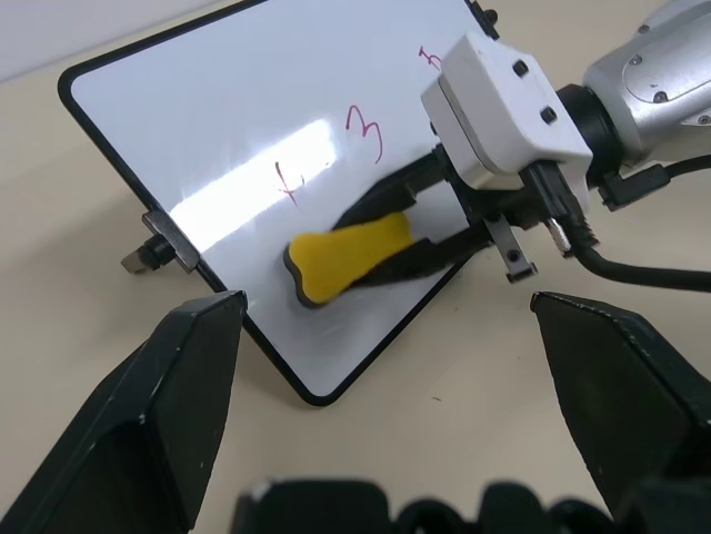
The distance from pixel (384, 318) to the yellow eraser at (350, 257) is 3.5cm.
Relative to the camera, pixel (384, 318) sits at a depth of 20.5cm.
The vector from pixel (502, 106) to pixel (382, 260) has a length of 8.7cm.
Pixel (387, 199) has a depth from the camera of 20.2cm.
From the camera, the yellow eraser at (350, 257) is more distant than pixel (502, 106) by 6.0cm.
distance from pixel (387, 199) to pixel (330, 307) is roughly 5.6cm
